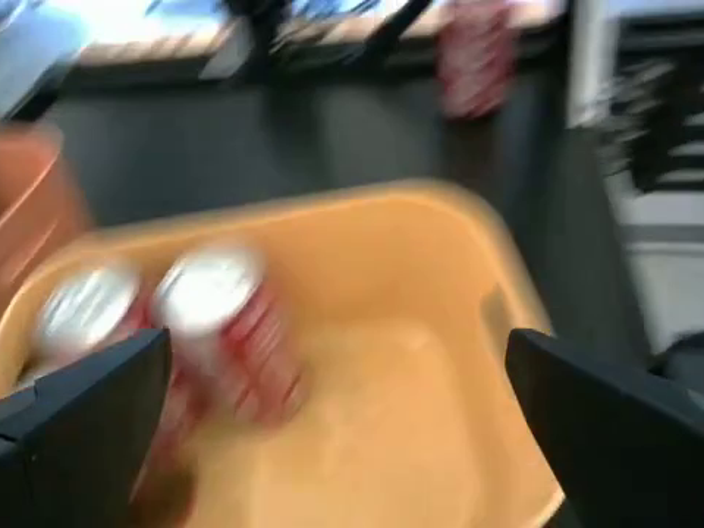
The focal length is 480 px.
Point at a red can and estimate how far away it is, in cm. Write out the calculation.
Position in the image: (475, 35)
Edge pixels: (437, 59), (512, 59)
Span in the image = 512 − 437 = 75 px
True span ≈ 7.2 cm
Distance from the camera = focal length × true span / span in the image = 480 × 7.2 / 75 = 46.1 cm
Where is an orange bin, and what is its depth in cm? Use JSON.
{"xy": [404, 449], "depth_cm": 29.8}
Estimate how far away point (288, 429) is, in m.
0.320
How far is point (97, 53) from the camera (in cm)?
78.0
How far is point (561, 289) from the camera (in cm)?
35.6
